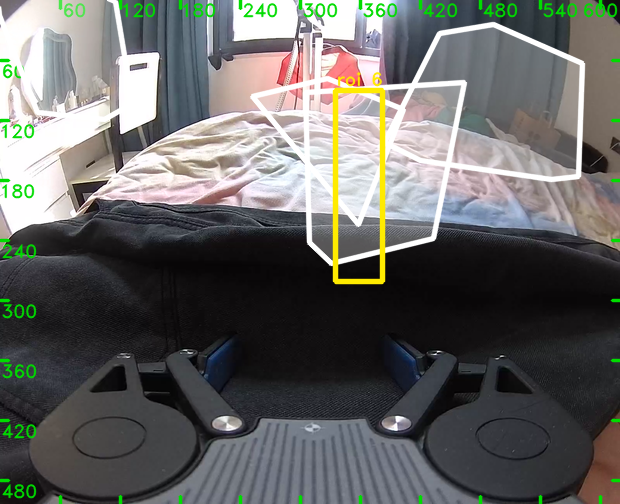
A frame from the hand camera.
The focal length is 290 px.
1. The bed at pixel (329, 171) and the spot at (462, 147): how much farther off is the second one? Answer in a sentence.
The front-to-back separation from the bed at pixel (329, 171) back to the spot at (462, 147) is 14.5 cm.
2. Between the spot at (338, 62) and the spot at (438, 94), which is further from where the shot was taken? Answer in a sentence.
Checking the spot at (438, 94) against the spot at (338, 62), the farther from the camera turns out to be the spot at (438, 94).
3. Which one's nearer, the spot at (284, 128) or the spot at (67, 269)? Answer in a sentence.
Out of the spot at (284, 128) and the spot at (67, 269), closest to the camera is the spot at (67, 269).
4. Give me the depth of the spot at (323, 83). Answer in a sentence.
The z-distance from the camera to the spot at (323, 83) is 120.7 cm.
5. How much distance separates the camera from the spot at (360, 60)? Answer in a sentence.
The camera is separated from the spot at (360, 60) by 135.8 cm.
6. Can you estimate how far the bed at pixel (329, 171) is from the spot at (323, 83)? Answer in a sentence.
Measured in 3D, the distance from the spot at (323, 83) to the bed at pixel (329, 171) is 108.2 cm.
